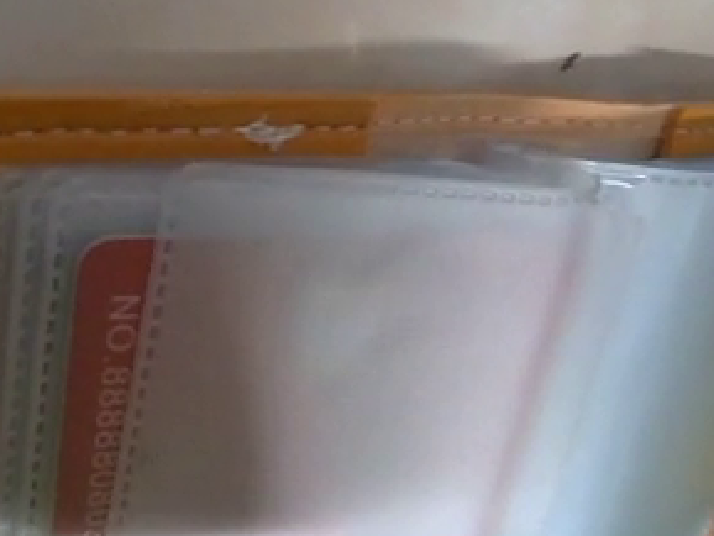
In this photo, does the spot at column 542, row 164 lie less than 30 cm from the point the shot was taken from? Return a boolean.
True
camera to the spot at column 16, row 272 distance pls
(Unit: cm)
About 7.9 cm
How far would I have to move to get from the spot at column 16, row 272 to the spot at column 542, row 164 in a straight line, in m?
About 0.060 m
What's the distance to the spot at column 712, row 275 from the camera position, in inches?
About 5.4 in
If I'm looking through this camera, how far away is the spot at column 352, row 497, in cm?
About 11.3 cm
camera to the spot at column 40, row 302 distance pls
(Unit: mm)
About 81 mm
